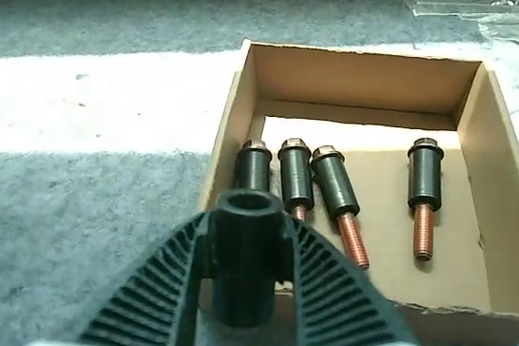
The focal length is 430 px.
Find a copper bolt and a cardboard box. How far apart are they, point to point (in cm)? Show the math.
Copper bolt: at (424, 214), depth ≈ 23.5 cm
Cardboard box: at (488, 290), depth ≈ 22.1 cm
Difference across the image ≈ 4.6 cm
Depth difference = 23.5 − 22.1 = 1.4 cm
Total distance = √(difference across the image² + depth difference²) = √(4.6² + 1.4²) = 4.8 cm
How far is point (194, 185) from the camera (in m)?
0.26
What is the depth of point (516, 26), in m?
0.35
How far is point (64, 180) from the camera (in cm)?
26.4
